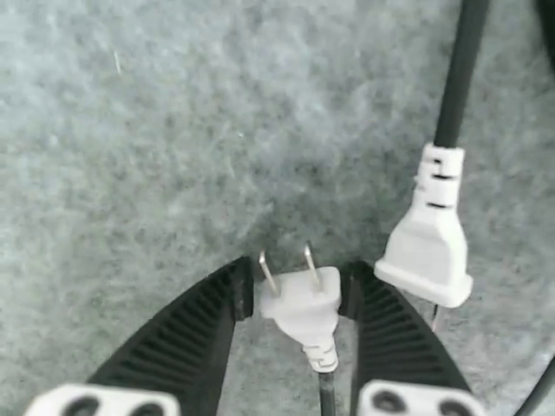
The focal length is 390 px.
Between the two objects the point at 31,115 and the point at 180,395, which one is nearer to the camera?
the point at 180,395

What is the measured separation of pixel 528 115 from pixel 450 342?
0.278ft

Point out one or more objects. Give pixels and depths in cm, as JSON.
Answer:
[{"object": "white two-prong plug", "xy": [298, 303], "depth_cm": 12.7}, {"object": "grey carpet", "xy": [130, 130], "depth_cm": 10.9}]

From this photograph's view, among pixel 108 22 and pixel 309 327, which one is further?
pixel 309 327

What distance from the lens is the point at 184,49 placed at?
0.326 feet

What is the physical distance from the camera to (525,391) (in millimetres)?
155

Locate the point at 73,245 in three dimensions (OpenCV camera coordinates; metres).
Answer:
(-0.068, 0.012, 0.126)

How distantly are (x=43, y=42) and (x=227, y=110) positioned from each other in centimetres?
4.9

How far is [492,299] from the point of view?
13.5 cm

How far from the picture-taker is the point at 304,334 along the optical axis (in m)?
0.132

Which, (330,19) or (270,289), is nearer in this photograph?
(330,19)

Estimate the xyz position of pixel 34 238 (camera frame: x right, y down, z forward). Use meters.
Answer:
(-0.080, 0.010, 0.125)

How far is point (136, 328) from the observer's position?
0.142m

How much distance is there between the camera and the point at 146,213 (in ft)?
0.396

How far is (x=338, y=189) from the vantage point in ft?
0.384

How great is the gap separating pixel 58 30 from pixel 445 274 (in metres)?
0.119

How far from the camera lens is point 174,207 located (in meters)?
0.120
